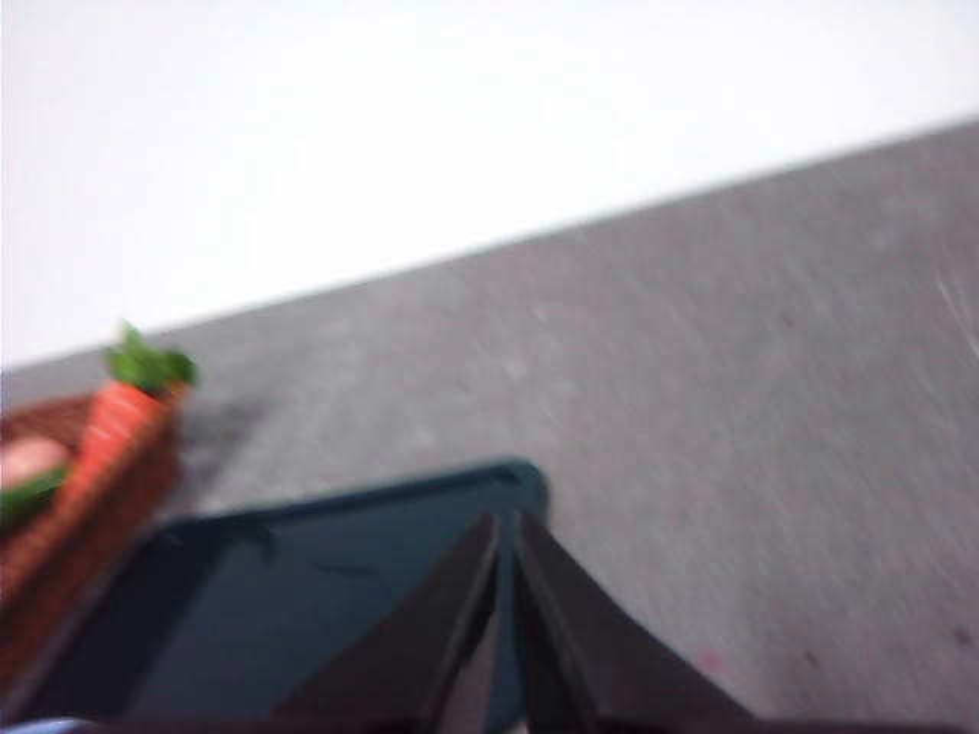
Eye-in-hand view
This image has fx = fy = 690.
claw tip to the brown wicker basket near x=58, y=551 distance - 14.5 inches
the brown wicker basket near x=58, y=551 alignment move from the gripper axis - left by 9.7 inches, then down by 6.5 inches
